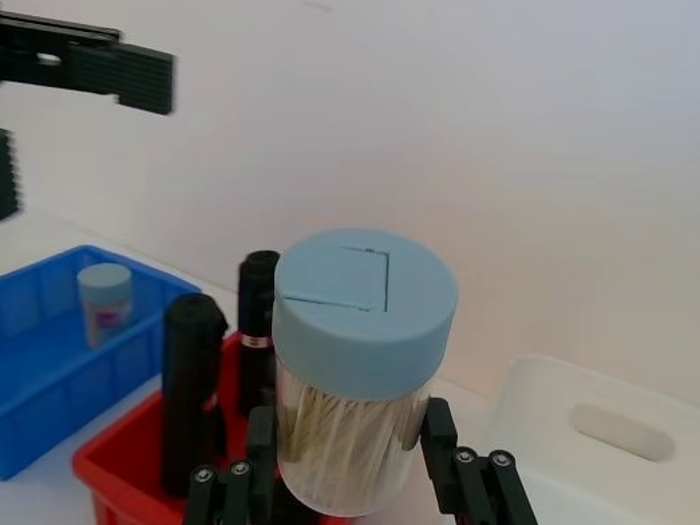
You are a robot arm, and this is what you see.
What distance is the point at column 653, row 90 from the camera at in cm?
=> 39.3 cm
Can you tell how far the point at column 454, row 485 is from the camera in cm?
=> 13.8 cm
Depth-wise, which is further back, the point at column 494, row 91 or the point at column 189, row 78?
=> the point at column 189, row 78
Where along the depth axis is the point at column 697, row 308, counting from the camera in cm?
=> 43.6 cm
